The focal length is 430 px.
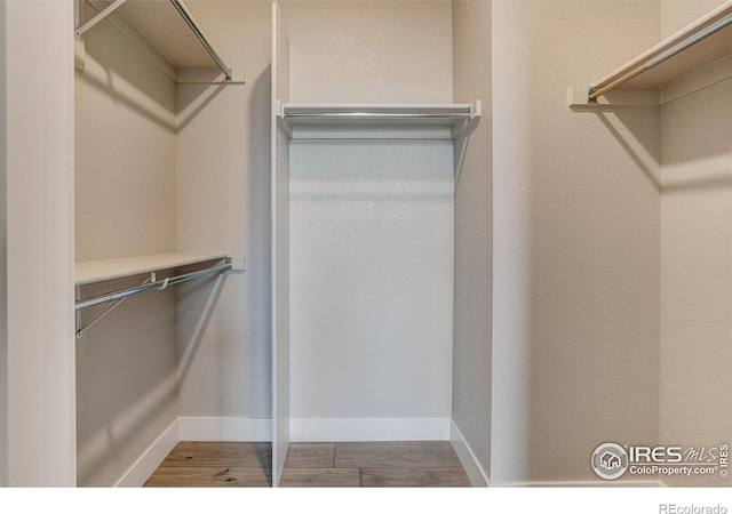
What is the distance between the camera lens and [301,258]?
81.1 inches

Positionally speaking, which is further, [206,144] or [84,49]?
[206,144]

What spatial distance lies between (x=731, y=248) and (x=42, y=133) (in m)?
1.62

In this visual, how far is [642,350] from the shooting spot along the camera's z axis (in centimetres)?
154

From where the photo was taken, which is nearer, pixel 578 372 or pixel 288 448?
pixel 578 372

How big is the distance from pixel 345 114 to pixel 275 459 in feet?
4.51

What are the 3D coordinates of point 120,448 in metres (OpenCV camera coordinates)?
(-0.89, 0.69, 1.55)

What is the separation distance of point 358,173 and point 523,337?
1.06 meters

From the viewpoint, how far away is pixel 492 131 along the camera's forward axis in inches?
58.9

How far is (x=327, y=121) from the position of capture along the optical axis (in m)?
1.92

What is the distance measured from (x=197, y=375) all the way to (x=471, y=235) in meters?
1.45

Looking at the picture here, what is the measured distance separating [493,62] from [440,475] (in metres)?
1.60

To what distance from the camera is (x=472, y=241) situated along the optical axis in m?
1.74

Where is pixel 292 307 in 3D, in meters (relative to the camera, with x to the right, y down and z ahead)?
(-0.35, 0.24, 2.07)

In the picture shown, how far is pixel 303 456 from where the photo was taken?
1913 millimetres

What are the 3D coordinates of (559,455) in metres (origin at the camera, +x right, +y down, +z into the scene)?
(0.69, 0.70, 1.53)

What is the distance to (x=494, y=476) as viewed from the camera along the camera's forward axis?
1.51 metres

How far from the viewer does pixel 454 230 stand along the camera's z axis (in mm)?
2051

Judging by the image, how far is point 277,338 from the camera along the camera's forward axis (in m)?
1.67

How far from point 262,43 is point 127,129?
0.80 m
